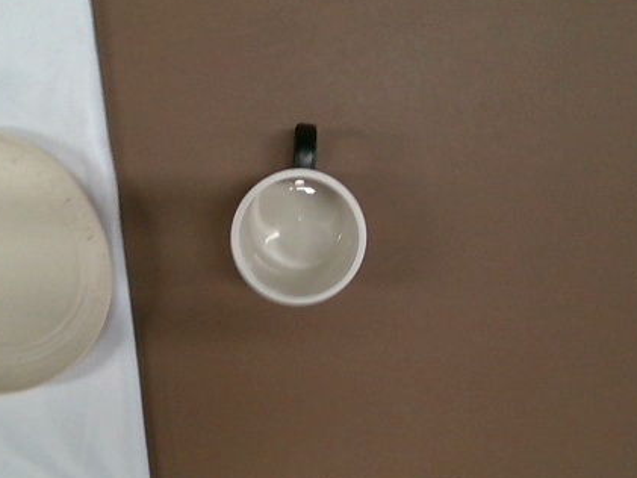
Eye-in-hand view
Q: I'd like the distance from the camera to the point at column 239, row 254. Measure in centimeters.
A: It's about 43.2 cm away.
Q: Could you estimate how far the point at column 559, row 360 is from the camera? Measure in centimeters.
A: Maybe 53.0 cm.
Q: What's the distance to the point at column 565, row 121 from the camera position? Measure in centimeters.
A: Looks like 49.2 cm.
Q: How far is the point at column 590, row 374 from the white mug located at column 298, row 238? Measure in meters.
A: Roughly 0.295 m in a straight line.
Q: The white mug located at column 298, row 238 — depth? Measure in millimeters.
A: It's 498 mm away.
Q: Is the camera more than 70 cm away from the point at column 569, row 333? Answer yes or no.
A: No
